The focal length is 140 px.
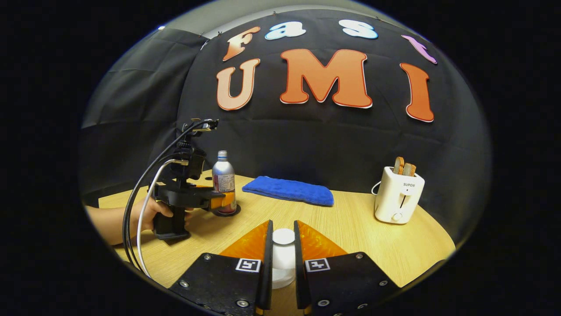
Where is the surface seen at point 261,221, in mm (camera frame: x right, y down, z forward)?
(-56, 191, 356)

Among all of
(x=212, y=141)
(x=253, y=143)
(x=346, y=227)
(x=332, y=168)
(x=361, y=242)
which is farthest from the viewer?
(x=212, y=141)

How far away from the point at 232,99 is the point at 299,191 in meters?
0.609

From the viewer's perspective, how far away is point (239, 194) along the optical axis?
0.523m

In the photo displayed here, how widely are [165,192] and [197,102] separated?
2.856 feet

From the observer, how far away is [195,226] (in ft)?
0.925

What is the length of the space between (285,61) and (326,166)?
0.565 meters

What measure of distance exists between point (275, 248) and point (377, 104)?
22.37 inches

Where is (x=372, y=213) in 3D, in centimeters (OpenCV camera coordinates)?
(31.1, 20.1, 37.5)

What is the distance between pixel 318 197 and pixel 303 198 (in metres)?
0.057

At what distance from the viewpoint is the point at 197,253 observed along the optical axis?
0.622 feet

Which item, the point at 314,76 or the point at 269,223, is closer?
the point at 269,223

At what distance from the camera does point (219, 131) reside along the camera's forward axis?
2.398 ft

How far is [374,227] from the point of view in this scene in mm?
297

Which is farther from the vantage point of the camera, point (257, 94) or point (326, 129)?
point (257, 94)

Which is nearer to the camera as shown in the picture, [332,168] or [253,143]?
[332,168]

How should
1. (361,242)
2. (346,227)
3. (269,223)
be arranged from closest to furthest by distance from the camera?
(269,223) → (361,242) → (346,227)

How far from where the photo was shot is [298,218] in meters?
0.383

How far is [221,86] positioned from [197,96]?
0.804ft

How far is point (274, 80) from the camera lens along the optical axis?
0.529m

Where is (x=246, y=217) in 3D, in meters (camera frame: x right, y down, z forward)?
(-0.103, 0.183, 0.371)

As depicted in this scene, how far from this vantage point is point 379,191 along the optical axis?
425mm

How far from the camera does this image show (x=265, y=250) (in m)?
0.090
